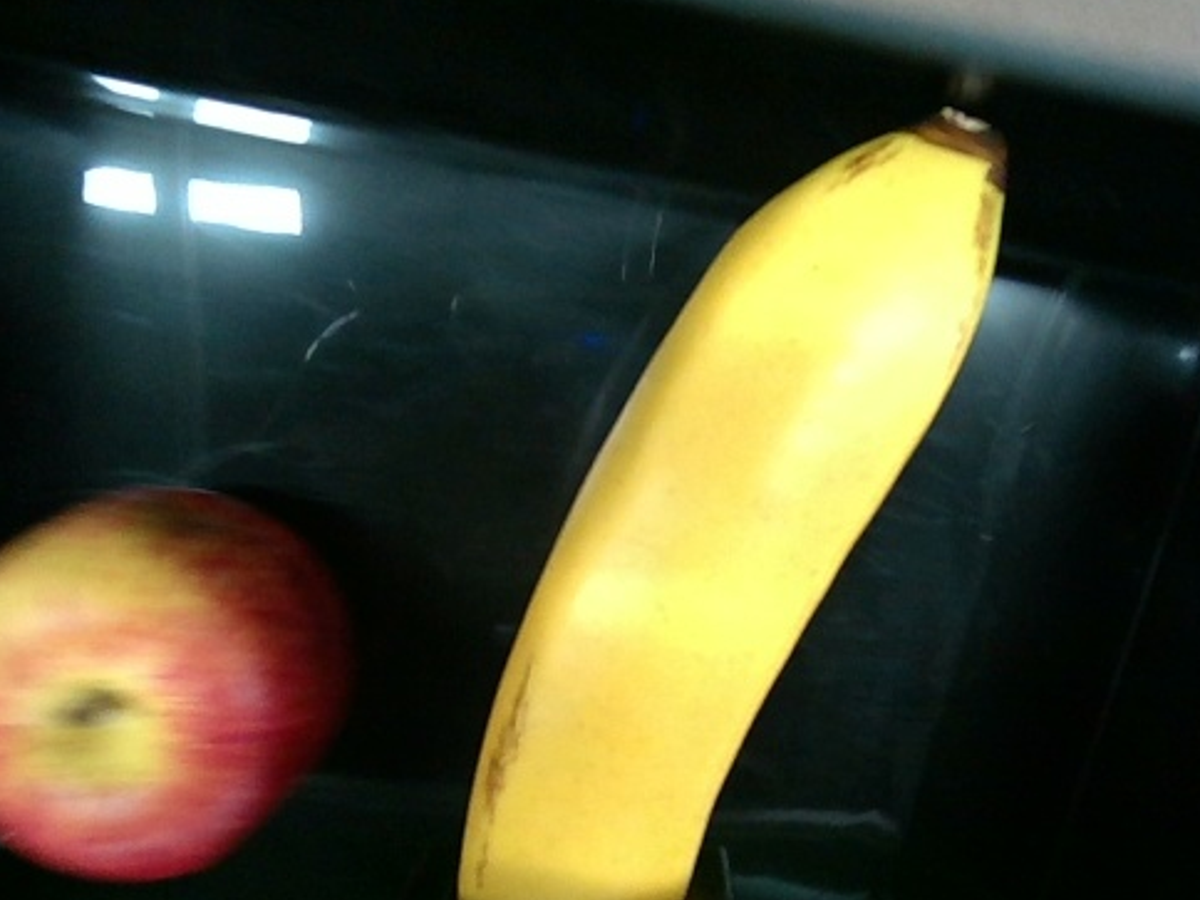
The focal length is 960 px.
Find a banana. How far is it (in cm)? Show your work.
Position in the image: (702, 608)
Edges: (547, 563), (787, 658)
Span in pixels = √((787 - 547)² + (658 - 563)²) = 258 px
Actual span ≈ 3.4 cm
Distance from the camera = focal length × actual span / span in pixels = 960 × 3.4 / 258 = 12.7 cm
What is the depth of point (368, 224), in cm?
20.7
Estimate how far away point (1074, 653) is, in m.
0.239
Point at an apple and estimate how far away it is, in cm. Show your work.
Position in the image: (127, 685)
Edges: (14, 540), (260, 822)
Span in pixels = √((260 - 14)² + (822 - 540)²) = 374 px
Actual span ≈ 6.6 cm
Distance from the camera = focal length × actual span / span in pixels = 960 × 6.6 / 374 = 16.9 cm
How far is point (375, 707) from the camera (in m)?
0.234
